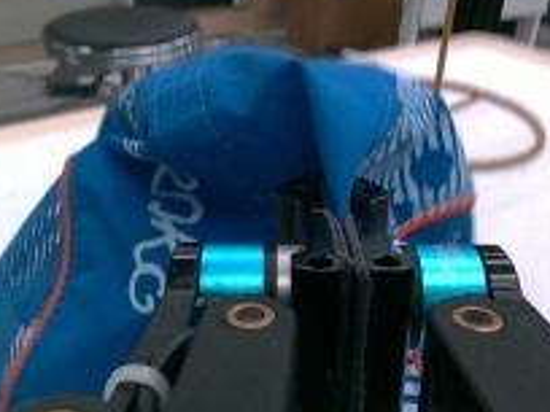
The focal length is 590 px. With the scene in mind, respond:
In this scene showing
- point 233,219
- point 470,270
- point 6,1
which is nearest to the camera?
point 470,270

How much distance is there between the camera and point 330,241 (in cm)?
9.5

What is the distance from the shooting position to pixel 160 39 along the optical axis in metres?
1.119

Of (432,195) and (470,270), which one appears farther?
(432,195)

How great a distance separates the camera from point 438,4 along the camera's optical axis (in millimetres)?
2144

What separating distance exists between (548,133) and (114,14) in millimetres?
1050

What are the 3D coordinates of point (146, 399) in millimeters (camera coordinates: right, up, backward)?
(-14, -21, -64)

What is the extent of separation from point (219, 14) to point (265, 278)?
9.194 feet

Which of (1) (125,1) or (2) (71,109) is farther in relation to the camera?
(2) (71,109)

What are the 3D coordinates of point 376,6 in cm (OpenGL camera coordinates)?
(44.9, 88.7, -258.6)

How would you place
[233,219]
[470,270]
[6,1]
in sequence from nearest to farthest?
[470,270], [233,219], [6,1]

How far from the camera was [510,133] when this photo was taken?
41.3cm

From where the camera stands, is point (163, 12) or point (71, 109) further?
point (71, 109)

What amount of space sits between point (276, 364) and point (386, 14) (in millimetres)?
2763

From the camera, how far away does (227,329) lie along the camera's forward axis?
7.1 cm

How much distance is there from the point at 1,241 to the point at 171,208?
172 millimetres

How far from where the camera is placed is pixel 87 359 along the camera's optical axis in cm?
12.8

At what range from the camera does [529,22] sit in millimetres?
2653

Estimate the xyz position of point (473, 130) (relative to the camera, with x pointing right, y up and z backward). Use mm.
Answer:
(140, 54, -413)

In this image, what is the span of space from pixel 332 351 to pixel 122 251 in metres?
0.067

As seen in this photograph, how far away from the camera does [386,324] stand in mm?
88

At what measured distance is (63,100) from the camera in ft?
6.801

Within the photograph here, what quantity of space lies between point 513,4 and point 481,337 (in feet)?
8.779
